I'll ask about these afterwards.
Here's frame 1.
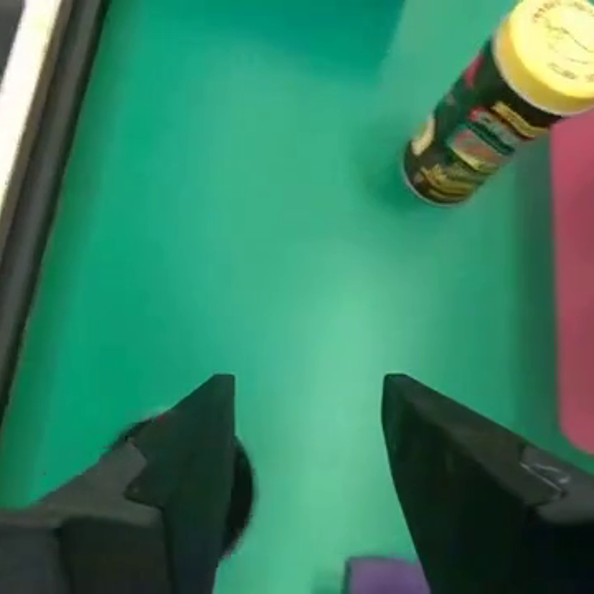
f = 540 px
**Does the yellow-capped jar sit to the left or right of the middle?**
Right.

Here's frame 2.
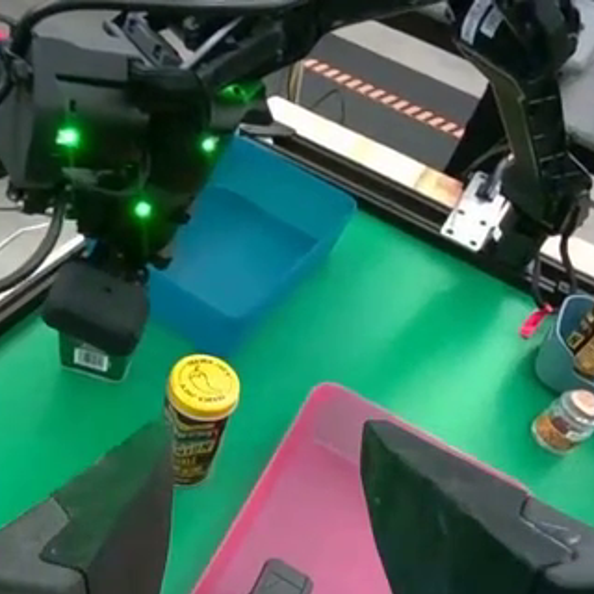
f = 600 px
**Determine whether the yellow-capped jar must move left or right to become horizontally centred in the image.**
Right.

